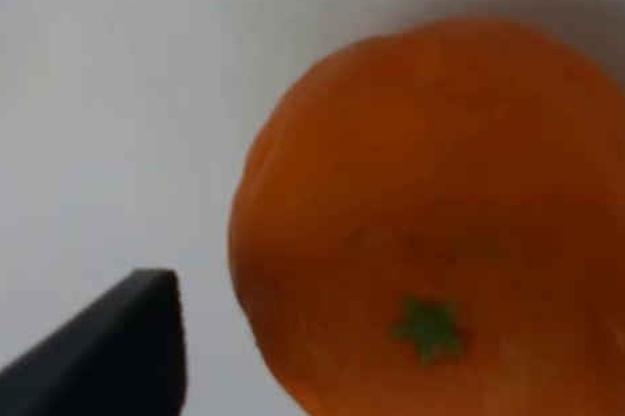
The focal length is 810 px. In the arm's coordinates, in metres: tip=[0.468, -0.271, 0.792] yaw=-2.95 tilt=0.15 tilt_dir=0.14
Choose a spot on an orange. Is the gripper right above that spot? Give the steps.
Orange: at (458, 220)
Going straight down, the gripper lands at: (444, 302)
Gap right in the image ≈ 0.001 m
Gap up in the image ≈ 0.013 m
Image right, in the arm's axes = (cos(yaw), sin(yaw)) = (cos(-2.95), sin(-2.95)) = (-0.982, -0.190)
Image up, in the arm's axes = (-sin(yaw), cos(yaw)) = (0.190, -0.982)
Move = gap right * image right + gap up * image up = 0.001 * (-0.982, -0.190) + 0.013 * (0.190, -0.982) = (0.001, -0.013) m
Goal = tip + move = (0.468, -0.271) + (0.001, -0.013) = (0.469, -0.284) m
Length of the move = sqrt(0.001^2 + (-0.013)^2) = 0.013 m
Lined up (within 0.02 m)? 0.013 < 0.02, so yes
